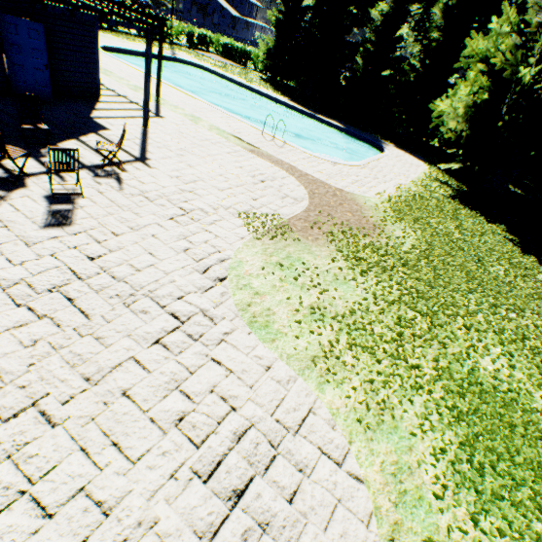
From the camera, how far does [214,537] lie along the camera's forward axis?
3120 millimetres

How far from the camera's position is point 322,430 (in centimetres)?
431

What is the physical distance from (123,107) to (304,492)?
14217 mm

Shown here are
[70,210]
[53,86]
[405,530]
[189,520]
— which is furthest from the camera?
[53,86]

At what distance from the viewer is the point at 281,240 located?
794 cm

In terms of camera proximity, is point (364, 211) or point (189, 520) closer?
point (189, 520)

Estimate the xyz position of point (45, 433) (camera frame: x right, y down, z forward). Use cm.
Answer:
(-244, 176, 337)

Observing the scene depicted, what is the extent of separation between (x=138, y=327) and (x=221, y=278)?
1881mm

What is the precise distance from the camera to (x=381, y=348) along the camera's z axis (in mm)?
5910

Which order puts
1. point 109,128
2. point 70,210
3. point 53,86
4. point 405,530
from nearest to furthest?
point 405,530 → point 70,210 → point 109,128 → point 53,86

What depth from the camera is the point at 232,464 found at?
3.67 metres

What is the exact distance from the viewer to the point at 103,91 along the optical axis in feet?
43.7

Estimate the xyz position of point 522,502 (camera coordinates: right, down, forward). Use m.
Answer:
(3.40, 3.13, 4.26)

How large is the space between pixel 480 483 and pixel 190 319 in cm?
478

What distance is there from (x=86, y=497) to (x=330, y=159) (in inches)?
614

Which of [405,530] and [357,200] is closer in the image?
[405,530]

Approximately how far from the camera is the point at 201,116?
14724 mm

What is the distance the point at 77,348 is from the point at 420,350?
589 cm

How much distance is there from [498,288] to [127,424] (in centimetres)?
1022

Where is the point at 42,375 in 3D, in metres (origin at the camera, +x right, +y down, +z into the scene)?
(-2.81, 1.27, 3.82)

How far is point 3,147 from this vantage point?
6.06m

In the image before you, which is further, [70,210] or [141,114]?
[141,114]

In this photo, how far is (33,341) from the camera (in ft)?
13.5
